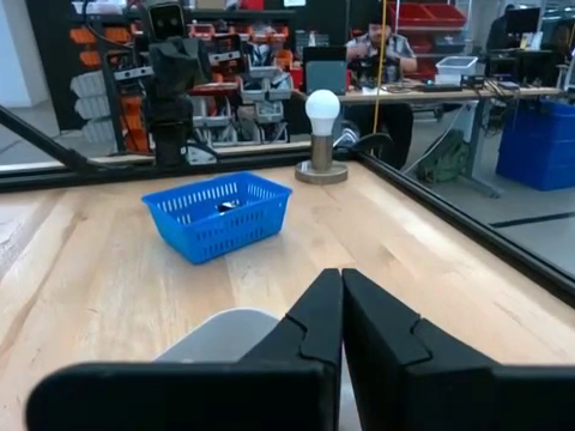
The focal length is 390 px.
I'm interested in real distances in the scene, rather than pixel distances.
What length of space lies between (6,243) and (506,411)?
59.2 centimetres

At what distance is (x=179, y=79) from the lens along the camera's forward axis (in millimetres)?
502

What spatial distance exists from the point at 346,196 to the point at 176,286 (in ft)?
1.028

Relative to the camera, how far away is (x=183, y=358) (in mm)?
216

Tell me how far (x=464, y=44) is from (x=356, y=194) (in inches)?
161.90

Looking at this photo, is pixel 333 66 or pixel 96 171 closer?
pixel 96 171

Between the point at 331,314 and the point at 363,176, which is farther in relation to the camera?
the point at 363,176

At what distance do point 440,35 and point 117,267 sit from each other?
4283 mm

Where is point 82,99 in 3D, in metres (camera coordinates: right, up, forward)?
(-1.270, 0.716, 2.426)

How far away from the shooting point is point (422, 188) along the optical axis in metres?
0.597

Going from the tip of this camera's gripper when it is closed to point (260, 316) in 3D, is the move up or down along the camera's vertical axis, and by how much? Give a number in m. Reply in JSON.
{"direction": "down", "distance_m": 0.041}

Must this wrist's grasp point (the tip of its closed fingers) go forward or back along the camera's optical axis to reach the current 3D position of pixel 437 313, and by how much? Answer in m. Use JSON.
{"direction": "forward", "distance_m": 0.242}

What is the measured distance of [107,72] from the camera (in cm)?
234.2

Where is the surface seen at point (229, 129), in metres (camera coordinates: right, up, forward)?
(-0.328, 0.487, 2.215)

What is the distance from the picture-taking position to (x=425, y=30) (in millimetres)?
3793

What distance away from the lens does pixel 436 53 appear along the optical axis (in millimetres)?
3854

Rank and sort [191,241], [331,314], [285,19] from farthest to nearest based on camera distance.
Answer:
[285,19] > [191,241] > [331,314]

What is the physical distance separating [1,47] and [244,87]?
10.544 feet

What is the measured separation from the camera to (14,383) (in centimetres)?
29.0

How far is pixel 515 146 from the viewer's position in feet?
9.482

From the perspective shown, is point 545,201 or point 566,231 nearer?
point 566,231

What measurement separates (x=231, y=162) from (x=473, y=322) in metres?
0.524

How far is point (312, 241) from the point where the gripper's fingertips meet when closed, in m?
0.374

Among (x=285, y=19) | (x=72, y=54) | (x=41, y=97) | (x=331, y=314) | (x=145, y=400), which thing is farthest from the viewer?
(x=41, y=97)

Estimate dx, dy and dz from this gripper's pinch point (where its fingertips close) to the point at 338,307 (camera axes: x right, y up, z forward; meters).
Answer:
(-0.004, 0.000, -0.031)

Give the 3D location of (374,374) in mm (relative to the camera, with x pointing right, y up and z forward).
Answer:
(16, -29, 70)

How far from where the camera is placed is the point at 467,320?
33.9cm
